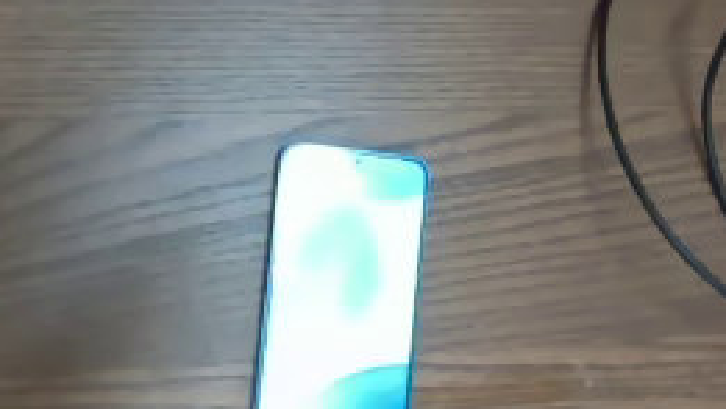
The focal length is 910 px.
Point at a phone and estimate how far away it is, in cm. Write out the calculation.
Location: (351, 193)
Opposite edges: (265, 307), (415, 322)
Size in the image = √((415 − 265)² + (322 − 307)²) = 151 px
Real size ≈ 7.4 cm
Depth = focal length × real size / size in the image = 910 × 7.4 / 151 = 44.6 cm
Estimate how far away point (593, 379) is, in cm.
46.5
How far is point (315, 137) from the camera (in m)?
0.455
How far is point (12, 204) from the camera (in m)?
0.428
